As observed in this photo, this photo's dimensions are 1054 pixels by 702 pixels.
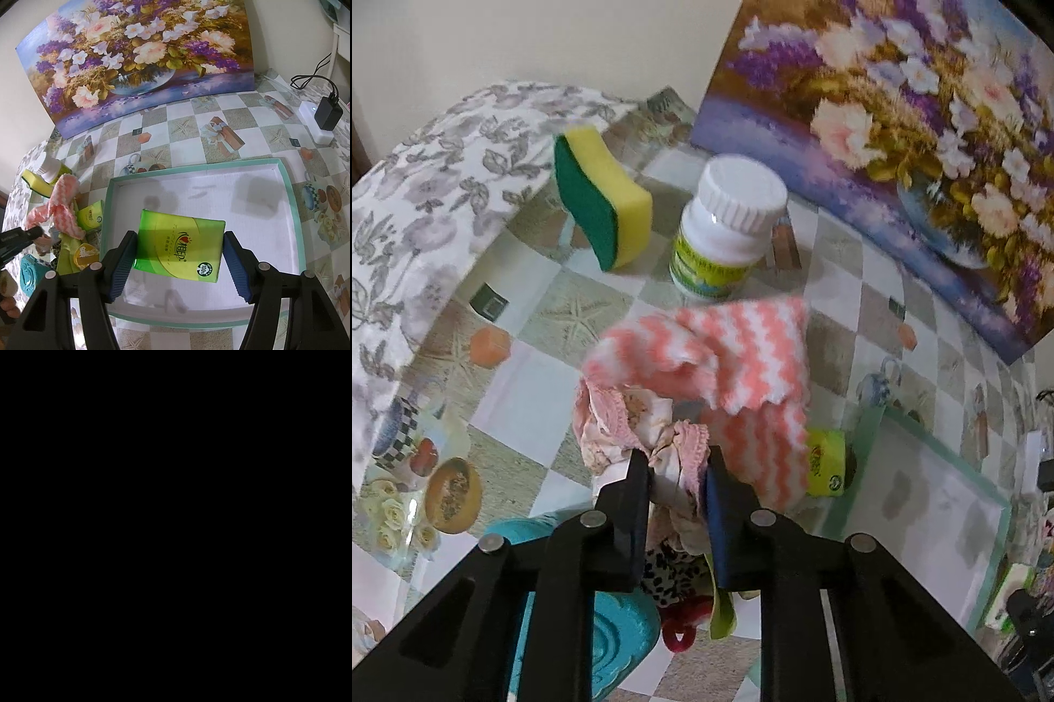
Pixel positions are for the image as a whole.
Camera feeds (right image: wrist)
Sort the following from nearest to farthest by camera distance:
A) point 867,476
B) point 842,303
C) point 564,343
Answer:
point 564,343
point 867,476
point 842,303

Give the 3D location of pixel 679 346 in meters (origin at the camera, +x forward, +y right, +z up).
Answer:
(0.142, -0.010, 0.002)

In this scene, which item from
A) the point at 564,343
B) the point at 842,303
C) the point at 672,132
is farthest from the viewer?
the point at 672,132

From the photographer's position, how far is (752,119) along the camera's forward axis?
29.6 centimetres

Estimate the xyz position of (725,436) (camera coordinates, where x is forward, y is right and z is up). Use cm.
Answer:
(16.7, 1.2, -4.4)

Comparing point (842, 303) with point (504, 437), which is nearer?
point (504, 437)

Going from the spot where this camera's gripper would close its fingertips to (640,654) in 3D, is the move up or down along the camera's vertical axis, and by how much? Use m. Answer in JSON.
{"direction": "down", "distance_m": 0.077}

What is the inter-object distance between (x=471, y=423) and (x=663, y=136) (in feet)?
1.167

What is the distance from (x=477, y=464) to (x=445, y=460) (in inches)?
0.97

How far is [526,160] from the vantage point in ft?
0.898

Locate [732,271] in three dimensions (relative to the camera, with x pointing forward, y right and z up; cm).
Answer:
(21.1, 2.0, 5.2)

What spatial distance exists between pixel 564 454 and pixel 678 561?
3.85 inches

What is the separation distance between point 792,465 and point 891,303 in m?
0.243

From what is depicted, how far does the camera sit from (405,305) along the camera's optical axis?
7.36 inches

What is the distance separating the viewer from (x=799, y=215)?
0.332 meters

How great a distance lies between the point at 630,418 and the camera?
12.6cm

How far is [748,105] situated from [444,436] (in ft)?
1.339

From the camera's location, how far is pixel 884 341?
296 mm

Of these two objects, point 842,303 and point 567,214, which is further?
point 842,303

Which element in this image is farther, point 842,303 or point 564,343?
point 842,303

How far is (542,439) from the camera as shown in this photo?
0.187m

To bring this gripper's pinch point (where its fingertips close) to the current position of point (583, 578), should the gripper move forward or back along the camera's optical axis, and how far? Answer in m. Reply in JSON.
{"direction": "back", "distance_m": 0.074}

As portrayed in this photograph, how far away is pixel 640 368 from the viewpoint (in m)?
0.137

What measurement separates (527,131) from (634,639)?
466 mm

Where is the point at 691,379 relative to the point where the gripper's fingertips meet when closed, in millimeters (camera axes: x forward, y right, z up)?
(18, 7, 30)

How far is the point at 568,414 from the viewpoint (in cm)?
19.9

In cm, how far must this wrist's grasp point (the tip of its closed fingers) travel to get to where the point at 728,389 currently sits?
4.8
